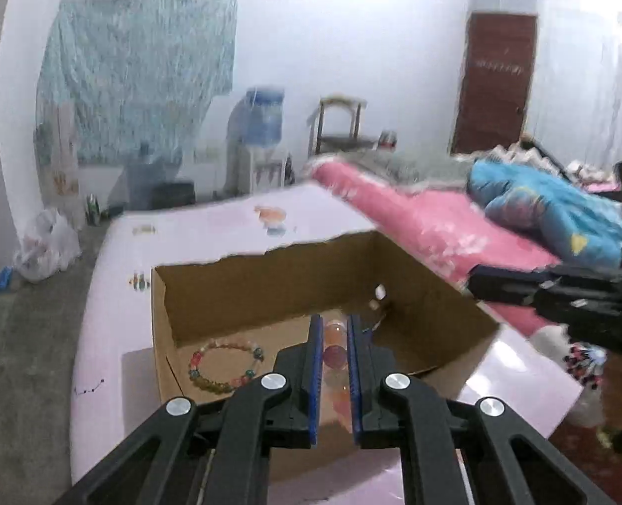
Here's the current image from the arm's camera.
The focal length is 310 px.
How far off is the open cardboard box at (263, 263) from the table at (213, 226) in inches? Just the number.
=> 12.9
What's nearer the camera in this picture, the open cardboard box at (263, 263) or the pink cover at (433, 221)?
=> open cardboard box
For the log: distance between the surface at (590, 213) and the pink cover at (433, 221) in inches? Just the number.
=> 17.9
